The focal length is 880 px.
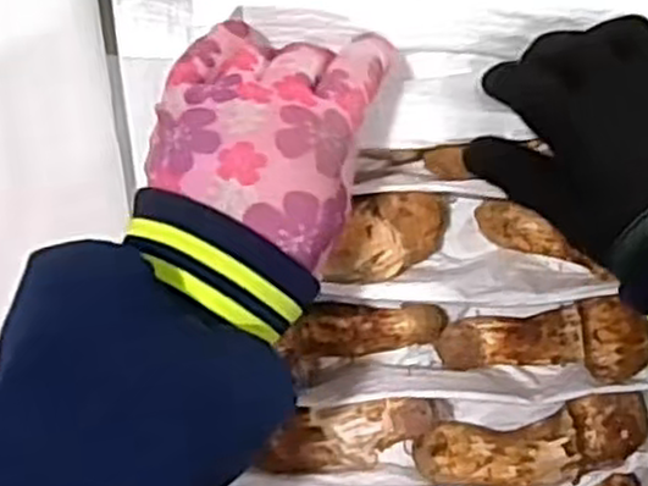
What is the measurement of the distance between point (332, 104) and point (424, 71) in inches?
3.56

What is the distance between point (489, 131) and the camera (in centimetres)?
38.1

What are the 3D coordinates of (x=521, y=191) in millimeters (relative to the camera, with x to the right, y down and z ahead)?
(85, -22, 366)

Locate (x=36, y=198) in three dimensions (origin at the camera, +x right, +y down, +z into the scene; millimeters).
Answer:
(-153, -24, 500)

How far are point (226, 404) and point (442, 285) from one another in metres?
0.121

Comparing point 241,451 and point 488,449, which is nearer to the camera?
point 241,451

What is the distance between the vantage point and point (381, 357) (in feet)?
1.387

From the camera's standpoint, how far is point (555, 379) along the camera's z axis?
41.1 cm

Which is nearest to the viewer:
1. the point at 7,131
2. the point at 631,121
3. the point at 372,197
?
the point at 631,121

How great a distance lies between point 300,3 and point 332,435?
196 mm

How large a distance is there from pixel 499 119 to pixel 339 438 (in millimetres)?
161

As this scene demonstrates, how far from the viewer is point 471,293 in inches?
15.38

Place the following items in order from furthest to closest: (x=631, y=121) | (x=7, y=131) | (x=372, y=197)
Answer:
(x=7, y=131) → (x=372, y=197) → (x=631, y=121)

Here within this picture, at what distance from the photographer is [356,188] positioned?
1.255 feet

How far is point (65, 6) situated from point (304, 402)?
25.9cm

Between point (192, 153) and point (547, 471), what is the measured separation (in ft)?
0.713

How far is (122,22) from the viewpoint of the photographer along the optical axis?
20.55 inches

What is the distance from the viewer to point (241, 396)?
0.319m

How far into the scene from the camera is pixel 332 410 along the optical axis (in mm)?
404

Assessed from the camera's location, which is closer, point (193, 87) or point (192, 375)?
point (192, 375)

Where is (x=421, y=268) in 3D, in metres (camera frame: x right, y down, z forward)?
(0.047, 0.012, 0.411)

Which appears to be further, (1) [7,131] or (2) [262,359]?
(1) [7,131]

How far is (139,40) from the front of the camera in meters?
0.521
